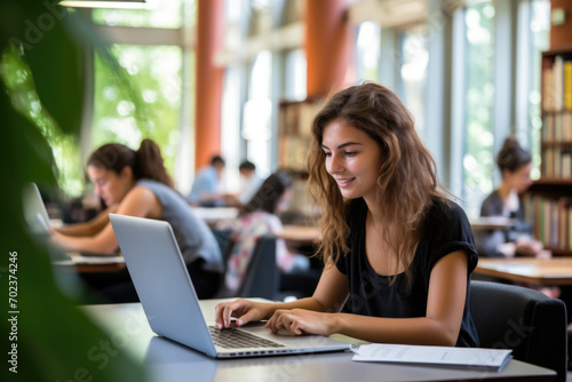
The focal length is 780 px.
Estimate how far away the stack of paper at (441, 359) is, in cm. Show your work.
Edges: (352, 351), (511, 358)
Physical span ≈ 28.3 cm
Span in pixels = sqrt((511 - 352)^2 + (358 - 351)^2) = 159 px
Depth = focal length * physical span / span in pixels = 780 * 28.3 / 159 = 138.8 cm
